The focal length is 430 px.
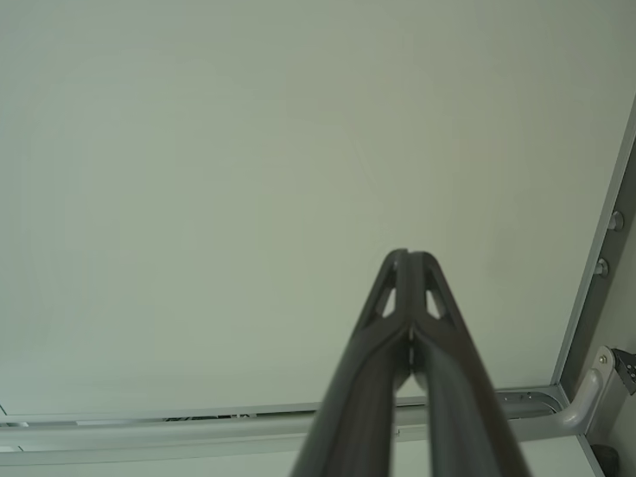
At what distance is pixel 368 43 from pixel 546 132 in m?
0.297

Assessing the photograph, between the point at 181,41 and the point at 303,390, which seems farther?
the point at 303,390

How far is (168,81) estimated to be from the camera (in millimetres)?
603

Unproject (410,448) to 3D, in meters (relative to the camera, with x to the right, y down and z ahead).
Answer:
(0.170, 0.391, 0.774)

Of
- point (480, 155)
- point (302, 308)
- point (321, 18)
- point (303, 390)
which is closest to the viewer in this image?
point (321, 18)

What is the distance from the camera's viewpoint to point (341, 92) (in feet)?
1.944

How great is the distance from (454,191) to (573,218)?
0.719 feet

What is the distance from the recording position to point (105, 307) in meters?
0.801

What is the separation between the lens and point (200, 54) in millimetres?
582

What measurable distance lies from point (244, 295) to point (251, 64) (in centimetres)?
38.9

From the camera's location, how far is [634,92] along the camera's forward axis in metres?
0.545

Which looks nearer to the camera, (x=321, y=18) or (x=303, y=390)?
(x=321, y=18)

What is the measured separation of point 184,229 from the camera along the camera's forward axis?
2.348 feet

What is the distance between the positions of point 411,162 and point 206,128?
0.985 feet

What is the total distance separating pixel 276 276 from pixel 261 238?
77 millimetres

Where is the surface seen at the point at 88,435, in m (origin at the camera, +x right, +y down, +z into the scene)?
(-0.431, 0.376, 0.889)

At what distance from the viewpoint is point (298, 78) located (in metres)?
0.587

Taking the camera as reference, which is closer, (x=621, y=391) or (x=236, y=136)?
(x=236, y=136)

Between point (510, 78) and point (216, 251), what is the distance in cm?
53.0

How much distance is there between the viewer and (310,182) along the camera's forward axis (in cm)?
66.4

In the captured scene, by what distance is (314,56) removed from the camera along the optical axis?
571 mm

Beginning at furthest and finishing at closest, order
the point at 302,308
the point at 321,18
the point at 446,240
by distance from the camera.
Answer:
the point at 302,308, the point at 446,240, the point at 321,18

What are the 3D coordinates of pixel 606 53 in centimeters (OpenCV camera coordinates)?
(40.2, -26.2, 52.4)
